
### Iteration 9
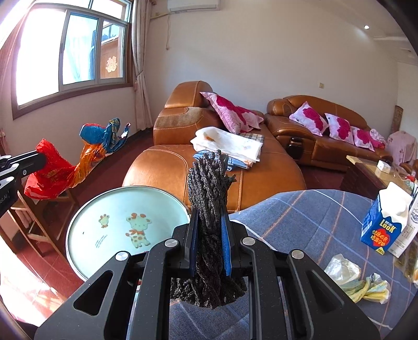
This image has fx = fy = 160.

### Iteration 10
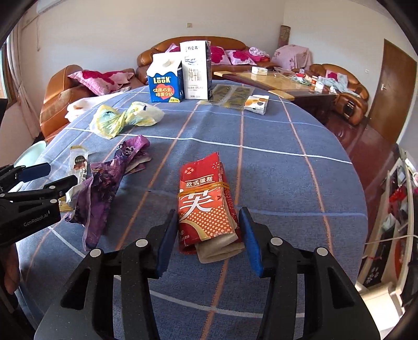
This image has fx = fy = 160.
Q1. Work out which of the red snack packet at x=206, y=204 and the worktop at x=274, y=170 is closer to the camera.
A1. The red snack packet

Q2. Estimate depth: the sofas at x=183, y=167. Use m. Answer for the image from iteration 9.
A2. 0.81 metres

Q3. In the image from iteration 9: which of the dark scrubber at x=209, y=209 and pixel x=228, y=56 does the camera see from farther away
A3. Pixel x=228, y=56

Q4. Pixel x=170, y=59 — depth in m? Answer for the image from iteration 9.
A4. 2.02 metres

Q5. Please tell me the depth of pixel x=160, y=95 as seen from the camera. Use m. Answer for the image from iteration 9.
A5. 2.32 metres

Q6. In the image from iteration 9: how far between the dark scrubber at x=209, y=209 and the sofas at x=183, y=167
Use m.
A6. 0.71 metres

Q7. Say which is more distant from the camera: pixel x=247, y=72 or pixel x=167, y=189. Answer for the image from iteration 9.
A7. Pixel x=247, y=72

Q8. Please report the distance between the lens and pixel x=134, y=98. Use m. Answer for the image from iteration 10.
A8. 0.34 metres

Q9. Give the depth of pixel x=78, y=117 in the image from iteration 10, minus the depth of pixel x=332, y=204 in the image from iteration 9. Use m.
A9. 0.05 metres

